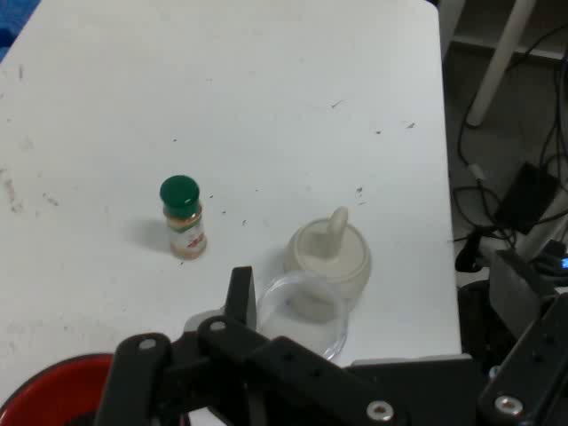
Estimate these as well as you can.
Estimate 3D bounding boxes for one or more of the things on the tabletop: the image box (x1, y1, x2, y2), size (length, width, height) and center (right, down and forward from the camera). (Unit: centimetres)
green lid spice jar: [160, 176, 207, 259], [3.6, 3.4, 10.1], [-9.8, 1.0, 53.1] cm

